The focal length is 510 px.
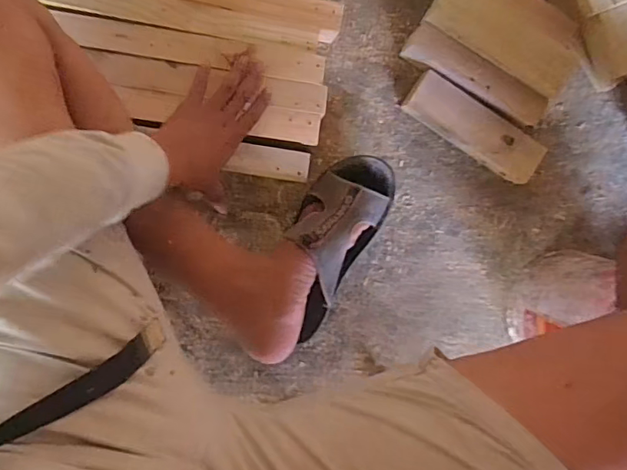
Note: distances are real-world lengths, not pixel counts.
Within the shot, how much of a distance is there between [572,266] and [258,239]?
408 millimetres

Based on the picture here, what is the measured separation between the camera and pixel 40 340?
0.380 m

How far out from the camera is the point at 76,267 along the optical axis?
41.5cm

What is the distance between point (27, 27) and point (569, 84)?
0.687 m

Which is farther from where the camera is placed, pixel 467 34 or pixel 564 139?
pixel 564 139

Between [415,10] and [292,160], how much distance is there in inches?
11.13

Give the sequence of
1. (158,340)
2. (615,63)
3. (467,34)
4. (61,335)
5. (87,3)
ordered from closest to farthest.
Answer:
(61,335) < (158,340) < (87,3) < (467,34) < (615,63)

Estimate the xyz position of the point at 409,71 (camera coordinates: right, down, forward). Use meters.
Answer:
(0.130, -0.228, 0.678)

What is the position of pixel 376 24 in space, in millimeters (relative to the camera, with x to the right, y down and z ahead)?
(87, -294, 673)

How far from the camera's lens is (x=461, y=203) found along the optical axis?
2.367 feet

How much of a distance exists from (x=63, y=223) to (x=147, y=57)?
0.325m

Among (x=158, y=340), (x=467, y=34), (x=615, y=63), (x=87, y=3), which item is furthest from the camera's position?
(x=615, y=63)

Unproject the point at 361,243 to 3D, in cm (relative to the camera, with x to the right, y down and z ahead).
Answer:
(5.8, 0.5, 64.3)

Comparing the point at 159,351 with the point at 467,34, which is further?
the point at 467,34

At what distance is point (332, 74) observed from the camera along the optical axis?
679 mm

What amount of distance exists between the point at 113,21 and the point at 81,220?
0.338 meters

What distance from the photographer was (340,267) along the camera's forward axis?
63.2cm

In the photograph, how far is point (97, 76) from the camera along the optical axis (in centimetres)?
45.3

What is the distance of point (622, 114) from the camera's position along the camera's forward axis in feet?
2.443

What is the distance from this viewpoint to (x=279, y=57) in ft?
1.973

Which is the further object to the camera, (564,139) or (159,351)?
(564,139)

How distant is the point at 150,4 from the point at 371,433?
52.2cm

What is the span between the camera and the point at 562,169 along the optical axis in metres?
0.736
